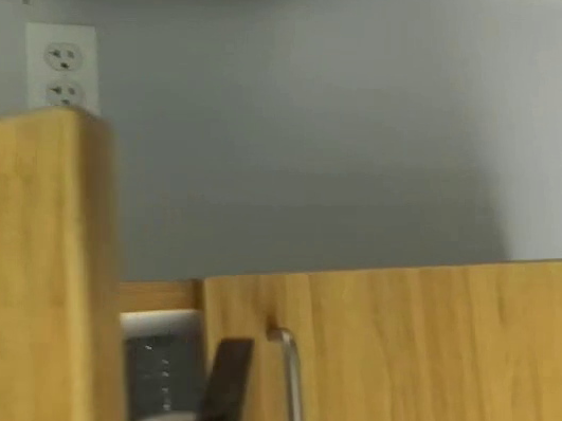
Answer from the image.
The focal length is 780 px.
<question>the depth at the point at (501, 180)? I need it in metres. Answer in JSON.</question>
<answer>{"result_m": 0.941}</answer>
<question>Compared with the point at (10, 342), is the point at (282, 80) closer to the camera? Answer in JSON.</question>
<answer>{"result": false}</answer>
<question>Are the camera and the point at (17, 123) separated by more than 0.072m? Answer in JSON.</question>
<answer>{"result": true}</answer>
<question>How do the point at (289, 208) and the point at (390, 359) compare, which is closer to the camera? Answer in JSON.</question>
<answer>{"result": "point at (390, 359)"}</answer>
<question>What is the direct line distance between the point at (289, 208) and the point at (282, 80)? I need it in metres. Answer in JSON.</question>
<answer>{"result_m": 0.148}</answer>
<question>The point at (100, 277): more than 0.087m from the lens or not? Answer in JSON.</question>
<answer>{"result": true}</answer>
<question>Tell me the distance between the point at (100, 277) and the point at (10, 342). I need it in metres. Answer in JSON.</question>
<answer>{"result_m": 0.023}</answer>
